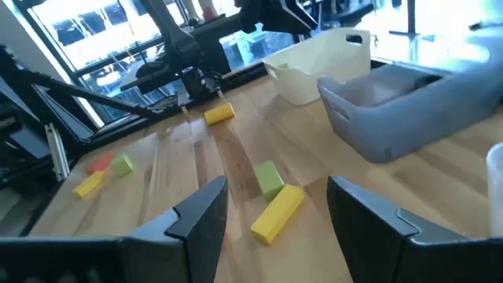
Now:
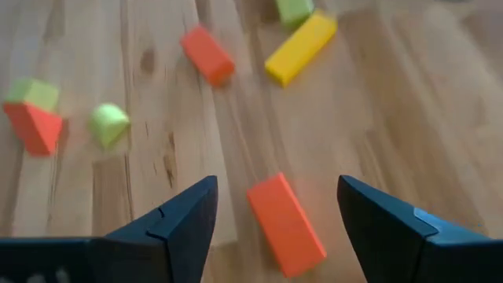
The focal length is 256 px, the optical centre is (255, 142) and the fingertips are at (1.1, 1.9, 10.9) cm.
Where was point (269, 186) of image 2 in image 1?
out of view
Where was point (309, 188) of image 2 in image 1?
out of view
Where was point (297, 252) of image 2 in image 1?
out of view
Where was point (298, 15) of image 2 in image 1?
[275, 188]
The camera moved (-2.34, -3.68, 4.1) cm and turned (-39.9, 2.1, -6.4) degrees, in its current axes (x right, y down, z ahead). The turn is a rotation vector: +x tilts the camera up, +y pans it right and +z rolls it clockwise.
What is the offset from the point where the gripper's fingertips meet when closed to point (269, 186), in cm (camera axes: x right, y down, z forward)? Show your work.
In image 1: out of view, so can't triangulate
Depth: about 17.5 cm
Right of the camera = (x - centre x) * depth / focal length = (269 - 255) * 17.5 / 256 = 1.0 cm
Down from the camera = (y - centre y) * depth / focal length = (186 - 142) * 17.5 / 256 = 3.0 cm
Offset = (right, down, depth) - fingertips = (1.0, 3.0, 17.5) - (1.1, 1.9, 10.9) = (-0.1, 1.1, 6.6) cm
Between the fingers? no
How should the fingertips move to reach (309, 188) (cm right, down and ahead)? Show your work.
In image 1: out of view, so can't triangulate
Depth: about 19.9 cm
Right of the camera = (x - centre x) * depth / focal length = (309 - 255) * 19.9 / 256 = 4.2 cm
Down from the camera = (y - centre y) * depth / focal length = (188 - 142) * 19.9 / 256 = 3.6 cm
Offset = (right, down, depth) - fingertips = (4.2, 3.6, 19.9) - (1.1, 1.9, 10.9) = (3.1, 1.7, 9.0) cm
Between the fingers? no
